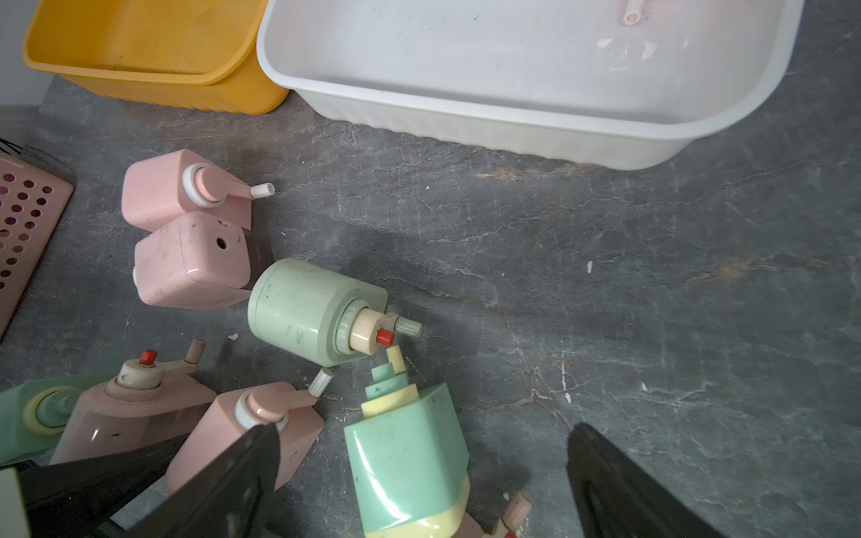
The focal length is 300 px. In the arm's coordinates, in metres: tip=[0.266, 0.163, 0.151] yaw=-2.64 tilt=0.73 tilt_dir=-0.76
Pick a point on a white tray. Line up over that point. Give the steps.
White tray: pixel (536, 77)
Where the gripper would land: (472, 382)
Error right in the picture ~ 0.063 m
Error up in the picture ~ 0.235 m
Picture right, in the arm's axes = (cos(yaw), sin(yaw)) = (cos(-2.64), sin(-2.64)) = (-0.877, -0.481)
Picture up, in the arm's axes = (-sin(yaw), cos(yaw)) = (0.481, -0.877)
Move = error right * picture right + error up * picture up = 0.063 * (-0.877, -0.481) + 0.235 * (0.481, -0.877) = (0.058, -0.236) m
New position = tip + move = (0.266, 0.163) + (0.058, -0.236) = (0.324, -0.073) m
Distance to move = sqrt(0.058**2 + (-0.236)**2) = 0.243 m
Lined up to begin with (within 0.02 m)? 0.243 >= 0.02, so no
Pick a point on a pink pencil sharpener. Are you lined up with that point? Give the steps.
Pink pencil sharpener: pixel (193, 266)
Where the gripper would land: (472, 382)
Error right in the picture ~ -0.191 m
Error up in the picture ~ 0.076 m
Picture right, in the arm's axes = (cos(yaw), sin(yaw)) = (cos(-2.64), sin(-2.64)) = (-0.877, -0.481)
Picture up, in the arm's axes = (-sin(yaw), cos(yaw)) = (0.481, -0.877)
Move = error right * picture right + error up * picture up = -0.191 * (-0.877, -0.481) + 0.076 * (0.481, -0.877) = (0.204, 0.025) m
New position = tip + move = (0.266, 0.163) + (0.204, 0.025) = (0.470, 0.188) m
Distance to move = sqrt(0.204**2 + 0.025**2) = 0.206 m
Lined up (within 0.02 m)? 0.206 >= 0.02, so no
